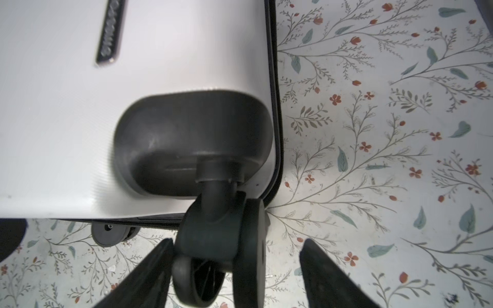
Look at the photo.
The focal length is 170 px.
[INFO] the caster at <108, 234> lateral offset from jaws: Left by 19.7 cm
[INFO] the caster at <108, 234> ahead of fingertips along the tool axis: 12.4 cm
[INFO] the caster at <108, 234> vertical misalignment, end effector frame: Down by 14.2 cm
